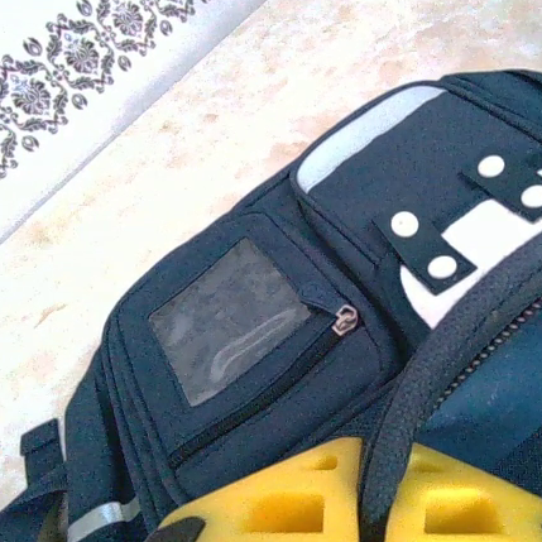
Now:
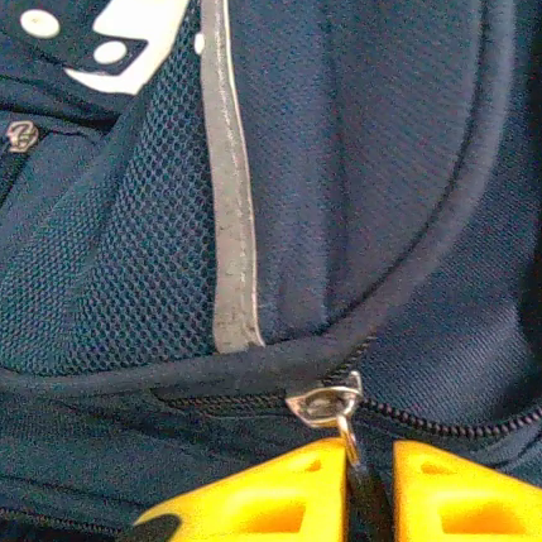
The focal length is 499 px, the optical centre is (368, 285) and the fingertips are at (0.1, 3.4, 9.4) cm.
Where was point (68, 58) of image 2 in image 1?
[410, 260]
